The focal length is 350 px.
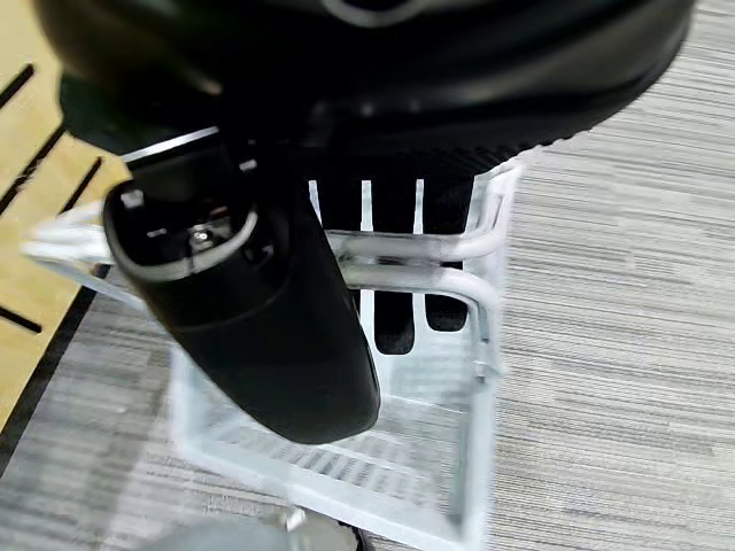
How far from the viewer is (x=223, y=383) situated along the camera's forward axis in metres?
0.071

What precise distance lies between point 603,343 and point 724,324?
24.1 cm

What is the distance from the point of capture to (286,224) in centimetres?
6.0

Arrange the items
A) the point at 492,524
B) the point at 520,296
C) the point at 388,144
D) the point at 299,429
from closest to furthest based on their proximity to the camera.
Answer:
the point at 388,144
the point at 299,429
the point at 492,524
the point at 520,296

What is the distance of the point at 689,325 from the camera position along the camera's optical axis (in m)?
0.673

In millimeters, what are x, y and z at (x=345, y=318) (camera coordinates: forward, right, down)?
(74, -5, 7)

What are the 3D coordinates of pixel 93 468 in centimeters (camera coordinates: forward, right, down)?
(61.1, -48.6, 32.3)

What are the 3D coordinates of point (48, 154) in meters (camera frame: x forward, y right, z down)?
(0.530, -0.492, -0.206)

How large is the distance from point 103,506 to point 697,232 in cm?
130.8

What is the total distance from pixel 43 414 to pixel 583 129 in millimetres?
919

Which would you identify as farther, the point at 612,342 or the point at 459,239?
the point at 612,342

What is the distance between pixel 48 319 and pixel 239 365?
691mm

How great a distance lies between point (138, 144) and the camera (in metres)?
0.054

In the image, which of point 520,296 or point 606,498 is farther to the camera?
point 520,296

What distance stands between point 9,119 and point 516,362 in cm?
88.9

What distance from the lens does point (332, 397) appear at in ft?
0.268

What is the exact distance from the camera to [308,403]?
0.264ft

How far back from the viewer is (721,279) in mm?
715

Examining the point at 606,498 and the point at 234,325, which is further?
the point at 606,498

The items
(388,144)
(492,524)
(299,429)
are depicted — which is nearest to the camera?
(388,144)

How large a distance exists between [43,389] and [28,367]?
187mm

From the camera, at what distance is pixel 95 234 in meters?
0.137

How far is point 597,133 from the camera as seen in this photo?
0.969m
